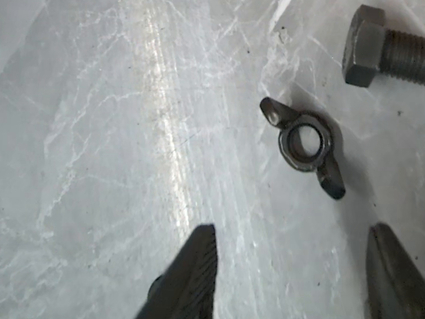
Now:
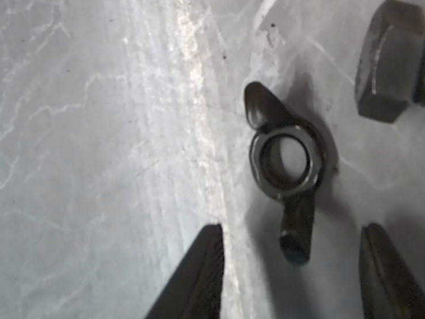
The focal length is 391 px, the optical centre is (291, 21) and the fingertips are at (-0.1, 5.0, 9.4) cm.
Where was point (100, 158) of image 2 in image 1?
[156, 130]
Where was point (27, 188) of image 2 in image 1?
[98, 158]
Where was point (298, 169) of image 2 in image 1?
[314, 147]
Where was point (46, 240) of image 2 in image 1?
[114, 196]
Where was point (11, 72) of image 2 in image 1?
[84, 70]
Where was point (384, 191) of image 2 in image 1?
[365, 139]
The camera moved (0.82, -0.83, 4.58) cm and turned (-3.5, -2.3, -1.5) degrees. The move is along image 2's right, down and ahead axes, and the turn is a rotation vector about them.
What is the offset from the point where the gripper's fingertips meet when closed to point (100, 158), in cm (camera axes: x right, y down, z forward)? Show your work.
Match in image 1: (156, 130)
Lens distortion: small
Without the rotation = (156, 130) rotated by (3.5, 2.3, 1.5) degrees = (173, 100)
Parallax in x = 173 - 100 = 73 px
Pixels from centre = 173 - 291 = -118 px
Depth = (focal length * move right - pixels from centre * move ahead) / parallax = (391 * 0.82 - (-118) * 4.58) / 73 = (320.62 - (-540.44)) / 73 = 861.06 / 73 = 11.8 cm
Right of the camera ~ -5.8 cm
Down from the camera ~ 3.9 cm
Offset = (right, down, depth) - fingertips = (-5.8, 3.9, 11.8) - (-0.1, 5.0, 9.4) = (-5.7, -1.1, 2.4) cm
Between the fingers? no
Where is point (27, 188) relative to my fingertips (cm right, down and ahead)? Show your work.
Match in image 1: (98, 158)
Lens distortion: small
Without the rotation = (98, 158) rotated by (3.5, 2.3, 1.5) degrees = (117, 125)
Parallax in x = 117 - 27 = 90 px
Pixels from centre = 117 - 291 = -174 px
Depth = (focal length * move right - pixels from centre * move ahead) / parallax = (391 * 0.82 - (-174) * 4.58) / 90 = (320.62 - (-796.92)) / 90 = 1117.54 / 90 = 12.4 cm
Right of the camera ~ -8.4 cm
Down from the camera ~ 5.0 cm
Offset = (right, down, depth) - fingertips = (-8.4, 5.0, 12.4) - (-0.1, 5.0, 9.4) = (-8.3, 0.0, 3.0) cm
Between the fingers? no
